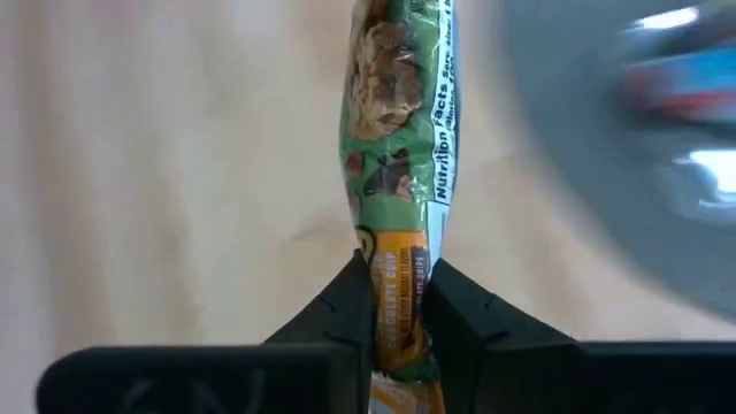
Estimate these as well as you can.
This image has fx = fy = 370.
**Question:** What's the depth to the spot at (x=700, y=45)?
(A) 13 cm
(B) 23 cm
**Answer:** (B)

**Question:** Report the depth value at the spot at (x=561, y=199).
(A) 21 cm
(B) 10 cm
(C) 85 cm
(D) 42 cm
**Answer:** (A)

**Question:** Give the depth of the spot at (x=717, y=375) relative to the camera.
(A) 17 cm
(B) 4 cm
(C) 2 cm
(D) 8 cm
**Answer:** (B)

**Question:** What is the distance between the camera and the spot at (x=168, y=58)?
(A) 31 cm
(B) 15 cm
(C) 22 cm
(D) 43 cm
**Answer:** (C)

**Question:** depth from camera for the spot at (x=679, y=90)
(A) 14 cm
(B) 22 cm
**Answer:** (B)

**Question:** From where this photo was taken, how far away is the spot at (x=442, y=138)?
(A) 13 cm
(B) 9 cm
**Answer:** (B)

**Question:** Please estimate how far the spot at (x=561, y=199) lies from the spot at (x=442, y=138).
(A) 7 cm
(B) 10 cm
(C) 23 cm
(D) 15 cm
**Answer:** (D)

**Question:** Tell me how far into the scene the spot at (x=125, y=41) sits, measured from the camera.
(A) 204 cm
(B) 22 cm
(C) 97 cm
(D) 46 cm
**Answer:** (B)

